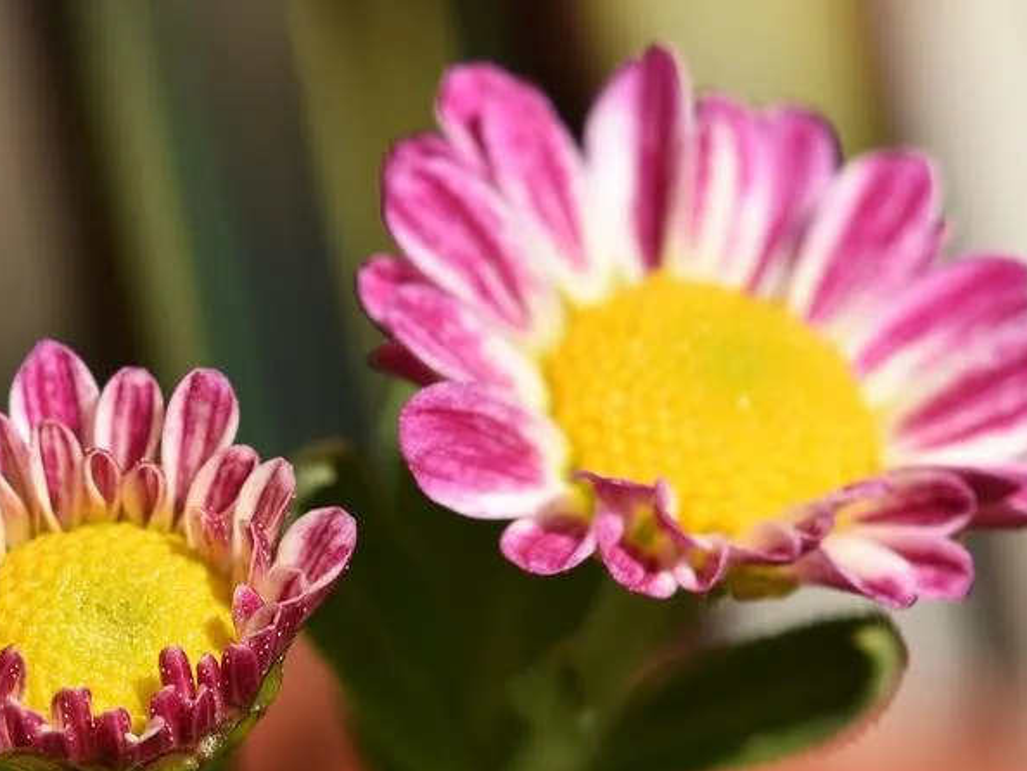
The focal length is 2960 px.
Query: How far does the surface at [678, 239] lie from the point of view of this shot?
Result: Roughly 0.137 meters.
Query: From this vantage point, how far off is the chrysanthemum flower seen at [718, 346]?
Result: Around 0.130 meters.
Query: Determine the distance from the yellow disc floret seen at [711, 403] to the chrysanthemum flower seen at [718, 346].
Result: 0.004 meters or so.
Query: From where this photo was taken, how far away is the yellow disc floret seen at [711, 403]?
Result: About 0.127 meters from the camera.
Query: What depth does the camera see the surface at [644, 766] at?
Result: It's about 0.145 meters away.
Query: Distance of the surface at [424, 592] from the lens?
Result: 0.144 meters from the camera.
